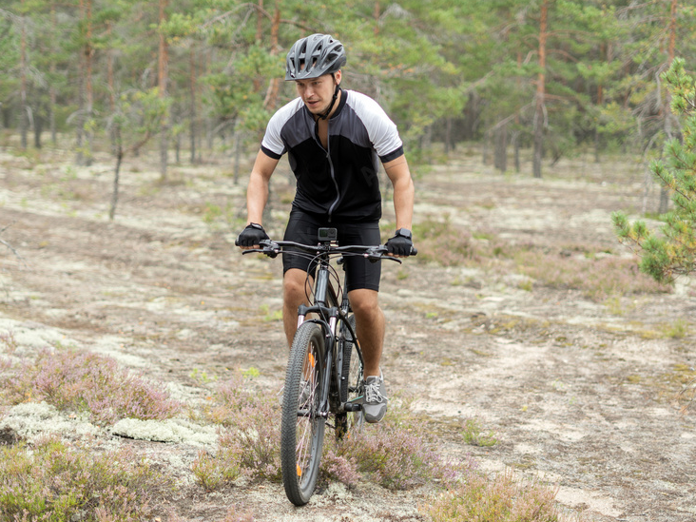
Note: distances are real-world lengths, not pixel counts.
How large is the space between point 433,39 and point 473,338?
22853 mm

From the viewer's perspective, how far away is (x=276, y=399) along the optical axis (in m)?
6.19

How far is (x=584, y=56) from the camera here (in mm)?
42003

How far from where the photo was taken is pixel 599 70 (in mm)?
25834

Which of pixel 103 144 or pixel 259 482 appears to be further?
pixel 103 144

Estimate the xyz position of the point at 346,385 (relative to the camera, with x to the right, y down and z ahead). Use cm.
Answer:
(-1, 86, 454)

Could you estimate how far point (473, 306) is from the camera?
1192cm

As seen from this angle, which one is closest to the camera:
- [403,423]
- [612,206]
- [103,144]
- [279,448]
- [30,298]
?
[279,448]

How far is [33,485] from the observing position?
3.75 meters

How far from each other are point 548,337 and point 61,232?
14.8 m

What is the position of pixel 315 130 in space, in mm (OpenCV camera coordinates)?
(-213, -844, 4318)

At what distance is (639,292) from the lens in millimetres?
12549

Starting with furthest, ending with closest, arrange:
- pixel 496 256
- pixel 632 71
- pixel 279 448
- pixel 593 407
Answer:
1. pixel 632 71
2. pixel 496 256
3. pixel 593 407
4. pixel 279 448

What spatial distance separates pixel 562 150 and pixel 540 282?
83.5 feet

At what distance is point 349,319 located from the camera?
4.79 metres

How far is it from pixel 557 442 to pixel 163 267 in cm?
1109

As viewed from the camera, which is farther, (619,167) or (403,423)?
(619,167)

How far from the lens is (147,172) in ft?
118

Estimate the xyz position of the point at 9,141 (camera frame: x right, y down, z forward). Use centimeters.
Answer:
(-2435, -859, 4786)

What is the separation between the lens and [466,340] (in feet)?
31.8

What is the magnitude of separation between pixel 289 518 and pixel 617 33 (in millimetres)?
22976

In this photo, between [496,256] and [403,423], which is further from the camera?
[496,256]

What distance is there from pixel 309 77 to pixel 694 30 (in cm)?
2016
